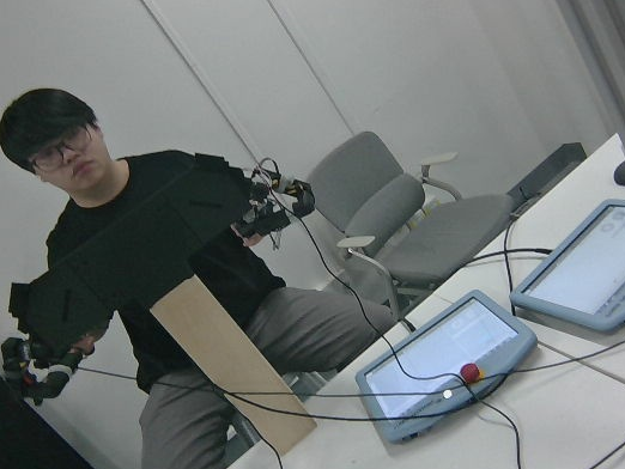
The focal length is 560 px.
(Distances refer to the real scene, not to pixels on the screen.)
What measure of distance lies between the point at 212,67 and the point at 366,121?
27.76 inches

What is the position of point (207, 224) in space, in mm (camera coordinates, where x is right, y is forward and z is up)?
(-175, 930, 17)

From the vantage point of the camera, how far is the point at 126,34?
80.01 inches

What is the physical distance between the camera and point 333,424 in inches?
41.33

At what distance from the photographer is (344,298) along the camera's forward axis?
1336 millimetres

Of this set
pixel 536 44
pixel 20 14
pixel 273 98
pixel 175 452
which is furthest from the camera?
pixel 536 44

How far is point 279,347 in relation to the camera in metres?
1.322

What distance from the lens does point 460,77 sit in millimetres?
2588

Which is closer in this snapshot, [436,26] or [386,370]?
[386,370]

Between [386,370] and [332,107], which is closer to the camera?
[386,370]

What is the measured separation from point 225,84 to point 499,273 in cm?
145.4

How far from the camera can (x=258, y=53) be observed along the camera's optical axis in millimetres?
2228

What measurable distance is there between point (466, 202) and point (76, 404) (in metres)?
1.692

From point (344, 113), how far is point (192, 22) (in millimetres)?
717

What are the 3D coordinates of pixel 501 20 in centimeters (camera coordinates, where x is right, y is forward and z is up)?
(85.4, 252.5, 96.9)

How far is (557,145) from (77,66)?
228.1 cm

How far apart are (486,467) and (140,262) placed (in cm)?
60.8

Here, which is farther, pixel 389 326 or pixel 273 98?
pixel 273 98

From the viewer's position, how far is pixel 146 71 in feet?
6.814

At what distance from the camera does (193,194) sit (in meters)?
0.915

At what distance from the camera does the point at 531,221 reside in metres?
1.232

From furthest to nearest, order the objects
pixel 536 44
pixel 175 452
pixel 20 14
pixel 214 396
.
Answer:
1. pixel 536 44
2. pixel 20 14
3. pixel 214 396
4. pixel 175 452

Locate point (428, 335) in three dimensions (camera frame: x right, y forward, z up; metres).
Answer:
(0.219, 1.059, -0.192)
